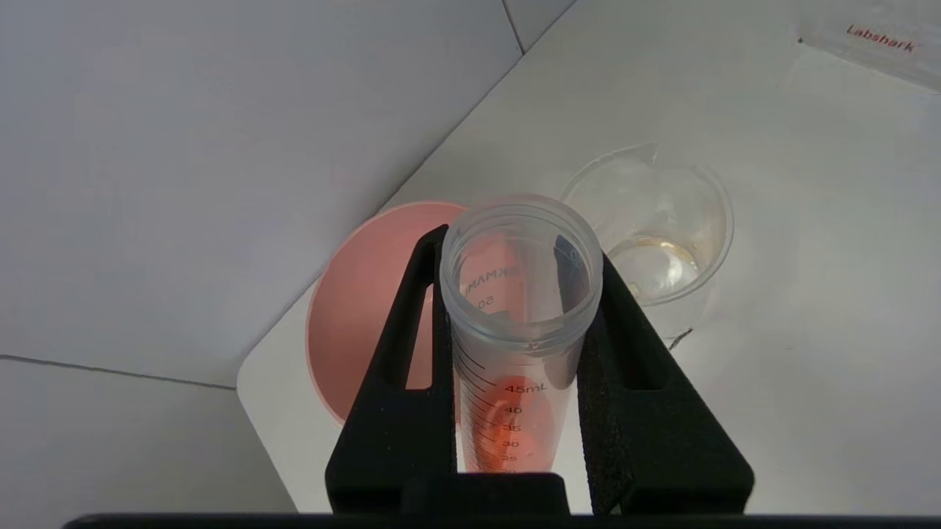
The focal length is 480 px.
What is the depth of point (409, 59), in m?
0.343
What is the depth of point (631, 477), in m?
0.064
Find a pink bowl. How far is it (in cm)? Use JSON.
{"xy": [354, 294], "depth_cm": 33.9}
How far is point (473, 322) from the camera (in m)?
0.093
